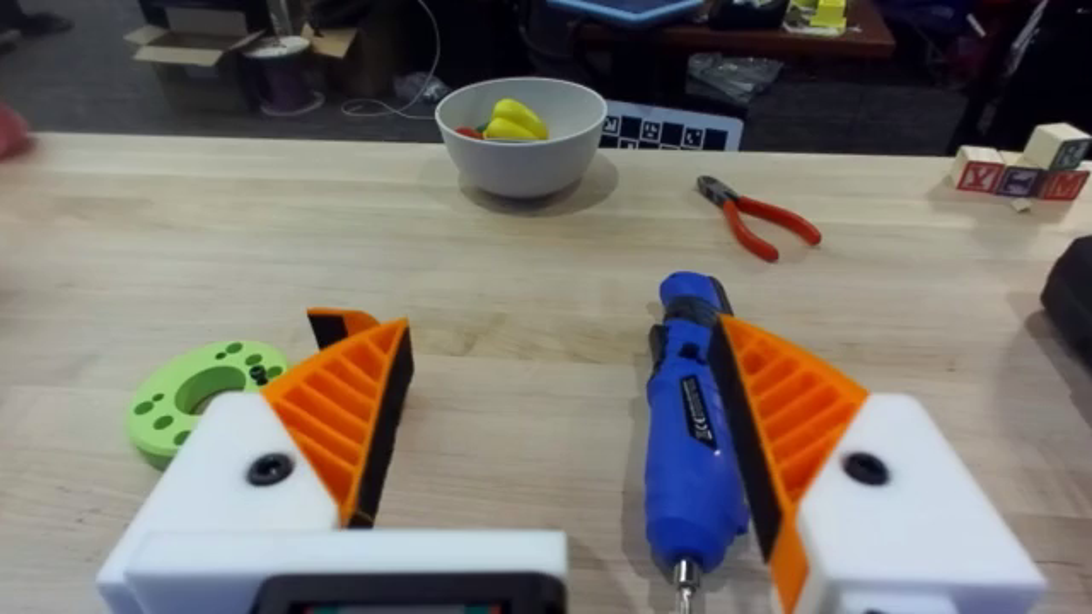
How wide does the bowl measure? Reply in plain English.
The bowl: about 5.1 in.
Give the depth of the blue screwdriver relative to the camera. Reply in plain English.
That's 10.8 in.
